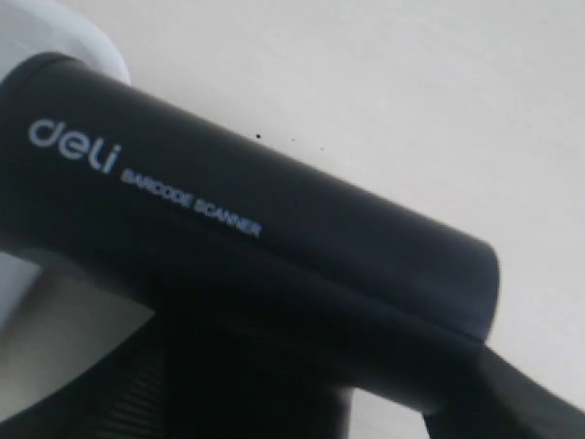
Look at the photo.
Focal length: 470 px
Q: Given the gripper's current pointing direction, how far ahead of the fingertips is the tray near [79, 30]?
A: Close to 52 mm.
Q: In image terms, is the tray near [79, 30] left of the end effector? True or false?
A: true
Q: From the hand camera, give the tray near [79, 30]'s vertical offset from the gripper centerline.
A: Approximately 75 mm up.
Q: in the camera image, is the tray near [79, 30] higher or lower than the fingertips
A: In the camera image, the tray near [79, 30] appears higher than the fingertips.
